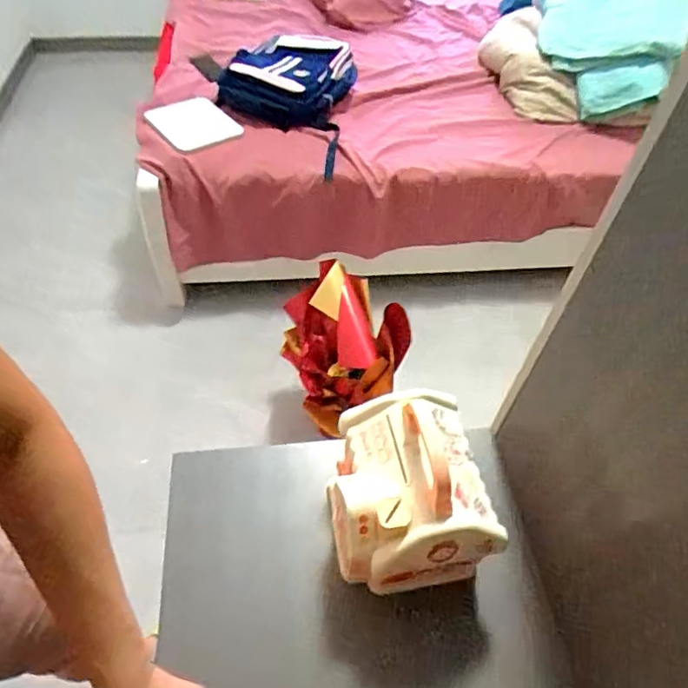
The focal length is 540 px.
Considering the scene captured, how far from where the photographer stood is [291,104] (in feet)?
4.786

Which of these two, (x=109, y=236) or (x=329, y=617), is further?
(x=109, y=236)

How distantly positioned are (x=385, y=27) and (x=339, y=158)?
0.660 metres

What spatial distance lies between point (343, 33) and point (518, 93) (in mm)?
764

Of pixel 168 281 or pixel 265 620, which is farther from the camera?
pixel 168 281

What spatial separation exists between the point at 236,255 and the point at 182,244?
156mm

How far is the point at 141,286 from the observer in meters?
1.742

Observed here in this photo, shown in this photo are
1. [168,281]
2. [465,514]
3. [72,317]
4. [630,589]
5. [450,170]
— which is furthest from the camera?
[72,317]

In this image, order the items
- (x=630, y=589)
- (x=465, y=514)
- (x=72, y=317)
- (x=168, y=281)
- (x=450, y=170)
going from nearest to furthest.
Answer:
(x=465, y=514) → (x=630, y=589) → (x=450, y=170) → (x=168, y=281) → (x=72, y=317)

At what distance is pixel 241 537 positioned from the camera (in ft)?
2.159

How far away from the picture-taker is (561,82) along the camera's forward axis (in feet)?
4.749

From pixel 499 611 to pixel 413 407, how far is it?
26.0 cm

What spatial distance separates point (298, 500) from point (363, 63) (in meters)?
1.603

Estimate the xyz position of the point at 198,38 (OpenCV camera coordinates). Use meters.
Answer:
(-0.541, -1.134, 2.018)

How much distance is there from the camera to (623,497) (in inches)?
23.78

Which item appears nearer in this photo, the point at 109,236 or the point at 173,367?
the point at 173,367

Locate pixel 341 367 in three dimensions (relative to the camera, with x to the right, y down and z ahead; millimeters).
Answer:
(-5, 54, 1268)

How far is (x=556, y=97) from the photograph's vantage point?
4.797ft

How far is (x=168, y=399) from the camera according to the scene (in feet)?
5.430

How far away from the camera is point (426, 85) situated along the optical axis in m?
1.589

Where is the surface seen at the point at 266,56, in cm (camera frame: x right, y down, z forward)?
(-23.2, -85.9, 162.0)

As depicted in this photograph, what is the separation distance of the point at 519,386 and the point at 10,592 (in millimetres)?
590

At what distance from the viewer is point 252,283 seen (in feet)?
5.339
